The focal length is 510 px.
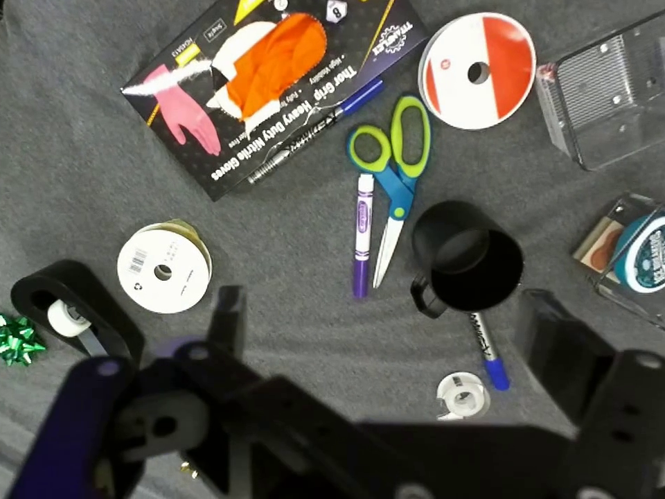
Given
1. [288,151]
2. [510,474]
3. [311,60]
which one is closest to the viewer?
[510,474]

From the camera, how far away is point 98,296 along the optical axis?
1.814 feet

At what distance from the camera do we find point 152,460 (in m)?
0.663

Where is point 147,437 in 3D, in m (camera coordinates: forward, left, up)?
(0.108, 0.040, -0.041)

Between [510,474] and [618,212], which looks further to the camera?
[618,212]

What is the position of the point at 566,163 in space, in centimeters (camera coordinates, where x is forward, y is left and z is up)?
(53.2, -23.4, 8.7)

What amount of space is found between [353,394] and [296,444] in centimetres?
57.7

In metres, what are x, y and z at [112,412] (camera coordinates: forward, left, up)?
(0.091, 0.041, -0.030)

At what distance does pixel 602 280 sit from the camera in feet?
1.765

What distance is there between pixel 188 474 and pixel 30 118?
486 mm

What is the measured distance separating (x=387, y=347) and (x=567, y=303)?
0.683 feet

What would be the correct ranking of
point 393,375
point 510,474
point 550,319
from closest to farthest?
point 510,474
point 550,319
point 393,375

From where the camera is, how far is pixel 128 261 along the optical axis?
1.758 ft

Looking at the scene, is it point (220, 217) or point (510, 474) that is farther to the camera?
point (220, 217)

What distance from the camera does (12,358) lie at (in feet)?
1.907

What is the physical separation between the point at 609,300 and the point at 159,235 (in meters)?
0.502

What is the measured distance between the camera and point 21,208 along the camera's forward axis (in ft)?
1.753

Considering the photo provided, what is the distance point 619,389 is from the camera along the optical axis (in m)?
0.102

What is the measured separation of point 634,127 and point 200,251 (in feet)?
1.443

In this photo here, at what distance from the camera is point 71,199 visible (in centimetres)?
53.1

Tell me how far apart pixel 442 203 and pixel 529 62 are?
5.90 inches

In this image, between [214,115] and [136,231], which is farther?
[136,231]

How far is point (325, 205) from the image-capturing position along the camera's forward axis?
0.543m
